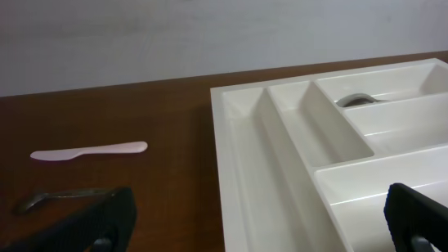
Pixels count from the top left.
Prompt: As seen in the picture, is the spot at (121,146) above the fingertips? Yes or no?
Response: Yes.

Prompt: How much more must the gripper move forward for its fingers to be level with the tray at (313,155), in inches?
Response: Still 8.9 in.

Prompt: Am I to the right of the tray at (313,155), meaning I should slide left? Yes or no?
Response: no

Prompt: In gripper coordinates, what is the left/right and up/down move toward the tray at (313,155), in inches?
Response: The sideways and vertical offset from the gripper's axis to the tray at (313,155) is 2.7 in right and 5.8 in down.

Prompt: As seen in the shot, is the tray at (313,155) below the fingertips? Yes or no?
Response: No.

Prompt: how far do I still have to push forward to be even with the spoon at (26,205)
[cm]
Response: 15.2 cm forward.

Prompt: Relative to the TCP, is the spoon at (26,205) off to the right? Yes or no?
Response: no

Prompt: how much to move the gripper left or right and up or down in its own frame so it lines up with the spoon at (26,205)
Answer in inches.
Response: It's 10.8 in left and 6.6 in down in the gripper's frame.

